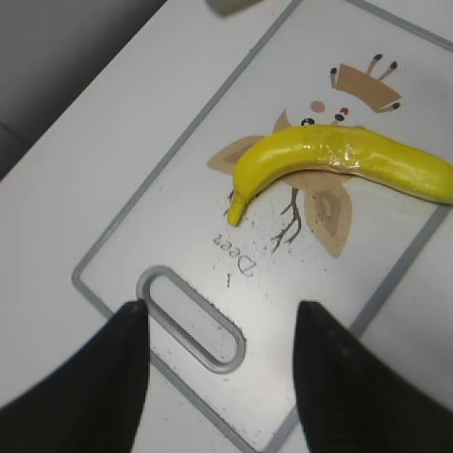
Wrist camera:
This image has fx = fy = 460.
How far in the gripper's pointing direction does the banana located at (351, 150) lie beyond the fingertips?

25 cm forward.

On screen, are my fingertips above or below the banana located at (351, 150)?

Below.

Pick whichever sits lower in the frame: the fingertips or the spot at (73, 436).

The spot at (73, 436).

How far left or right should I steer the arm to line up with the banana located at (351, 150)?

10 cm right.

